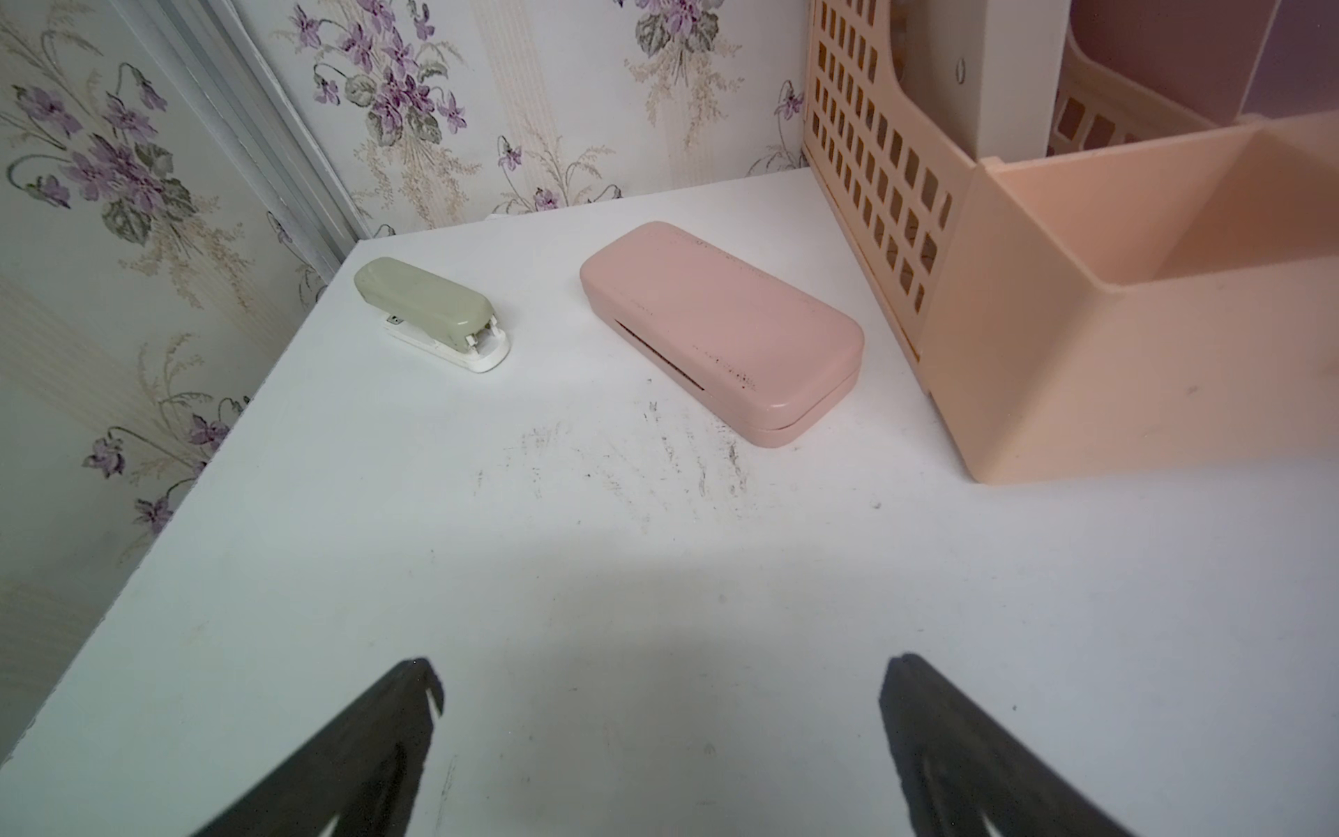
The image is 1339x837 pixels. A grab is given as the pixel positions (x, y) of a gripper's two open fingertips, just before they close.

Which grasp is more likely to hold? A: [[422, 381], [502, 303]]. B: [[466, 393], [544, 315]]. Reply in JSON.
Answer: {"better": "A", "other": "off_balance"}

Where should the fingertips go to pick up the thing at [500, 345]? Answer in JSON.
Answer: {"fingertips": [[372, 350], [497, 304]]}

